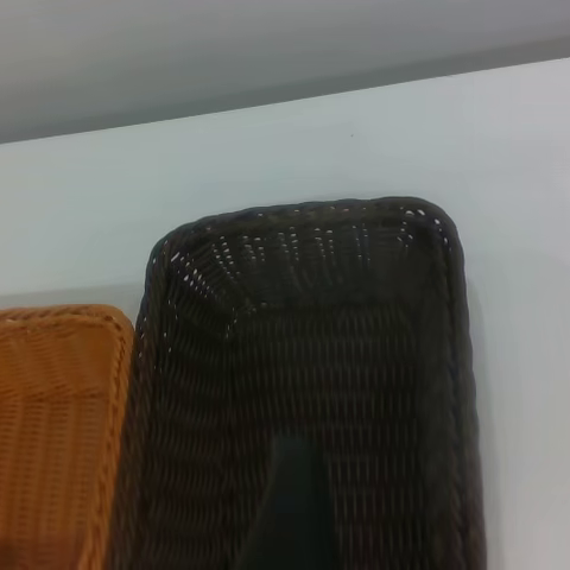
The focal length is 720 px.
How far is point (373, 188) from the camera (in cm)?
58.1
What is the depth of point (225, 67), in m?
0.709
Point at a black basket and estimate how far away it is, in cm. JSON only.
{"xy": [311, 321], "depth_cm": 53.3}
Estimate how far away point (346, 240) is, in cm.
48.2
